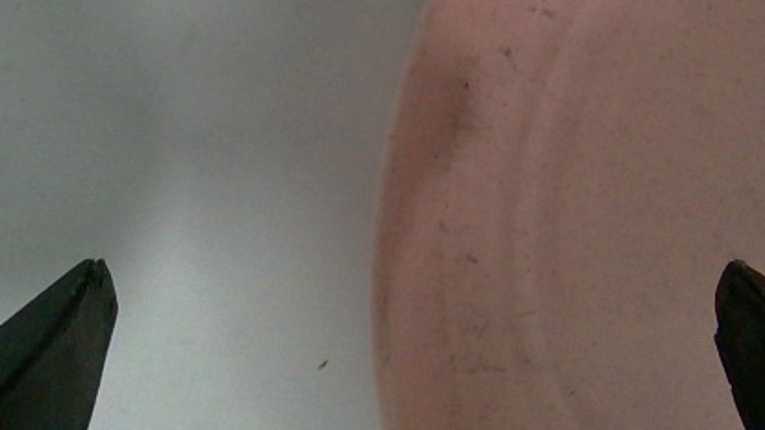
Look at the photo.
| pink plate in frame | true |
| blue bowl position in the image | no blue bowl in view |
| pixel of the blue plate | not in frame |
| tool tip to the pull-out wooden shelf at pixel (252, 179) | not in this picture |
